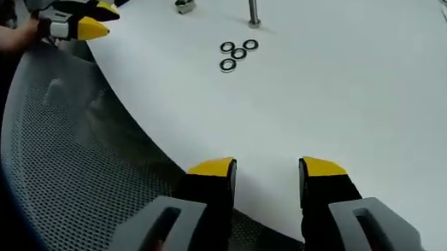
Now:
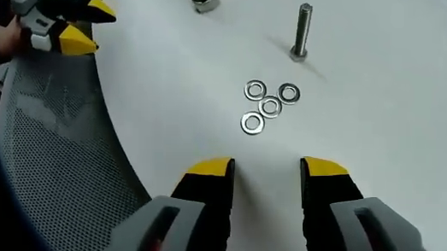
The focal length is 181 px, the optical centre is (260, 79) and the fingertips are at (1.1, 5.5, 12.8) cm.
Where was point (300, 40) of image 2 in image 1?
[252, 10]
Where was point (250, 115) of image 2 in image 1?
[225, 61]
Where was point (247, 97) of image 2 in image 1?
[222, 52]
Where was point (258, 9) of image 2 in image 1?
[224, 4]
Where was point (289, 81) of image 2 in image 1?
[250, 38]
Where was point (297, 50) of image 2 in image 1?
[253, 21]
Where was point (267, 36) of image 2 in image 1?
[232, 18]
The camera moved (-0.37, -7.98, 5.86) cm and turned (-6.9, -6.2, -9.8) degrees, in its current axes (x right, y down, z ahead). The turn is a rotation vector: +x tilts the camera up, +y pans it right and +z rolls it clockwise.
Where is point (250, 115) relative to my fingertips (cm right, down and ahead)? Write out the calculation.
Same point in image 1: (225, 61)
Lens distortion: small
Corrected for the turn = (225, 61) rotated by (6.9, 6.2, 9.8) degrees = (250, 35)
Shift in y = 35 − 115 = -80 px
Pixels from centre = 35 − 79 = -44 px
Depth = (focal length × move down − pixels from centre × move ahead) ÷ shift = (181 × (-7.98) − (-44) × 5.86) ÷ (-80) = (-1444.38 − (-257.84)) ÷ (-80) = -1186.54 ÷ (-80) = 14.8 cm
Right of the camera = (x − centre x) × depth ÷ focal length = (250 − 260) × 14.8 ÷ 181 = -0.8 cm
Down from the camera = (y − centre y) × depth ÷ focal length = (115 − 79) × 14.8 ÷ 181 = 2.9 cm
Offset = (right, down, depth) − fingertips = (-0.8, 2.9, 14.8) − (1.1, 5.5, 12.8) = (-1.9, -2.6, 2.0) cm
Between the fingers? no
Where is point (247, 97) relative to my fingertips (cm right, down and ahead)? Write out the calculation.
Same point in image 1: (222, 52)
Lens distortion: small
Corrected for the turn = (222, 52) rotated by (6.9, 6.2, 9.8) degrees = (248, 25)
Shift in y = 25 − 97 = -72 px
Pixels from centre = 25 − 79 = -54 px
Depth = (focal length × move down − pixels from centre × move ahead) ÷ shift = (181 × (-7.98) − (-54) × 5.86) ÷ (-72) = (-1444.38 − (-316.44)) ÷ (-72) = -1127.94 ÷ (-72) = 15.7 cm
Right of the camera = (x − centre x) × depth ÷ focal length = (247 − 260) × 15.7 ÷ 181 = -1.1 cm
Down from the camera = (y − centre y) × depth ÷ focal length = (97 − 79) × 15.7 ÷ 181 = 1.6 cm
Offset = (right, down, depth) − fingertips = (-1.1, 1.6, 15.7) − (1.1, 5.5, 12.8) = (-2.2, -3.9, 2.9) cm
Between the fingers? no
